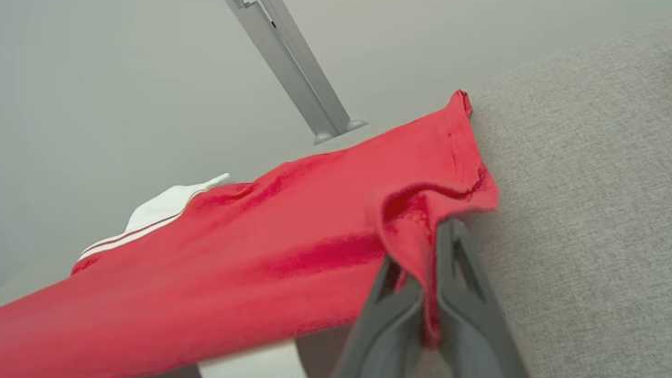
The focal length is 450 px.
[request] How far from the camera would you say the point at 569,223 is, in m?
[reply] 0.226 m
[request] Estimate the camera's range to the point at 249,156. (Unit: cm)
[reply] 85.9 cm
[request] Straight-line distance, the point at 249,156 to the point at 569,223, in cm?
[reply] 69.5 cm
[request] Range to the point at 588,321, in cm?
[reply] 18.5 cm
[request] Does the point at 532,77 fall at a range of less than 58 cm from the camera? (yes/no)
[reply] yes
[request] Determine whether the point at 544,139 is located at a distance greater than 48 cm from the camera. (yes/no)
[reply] no
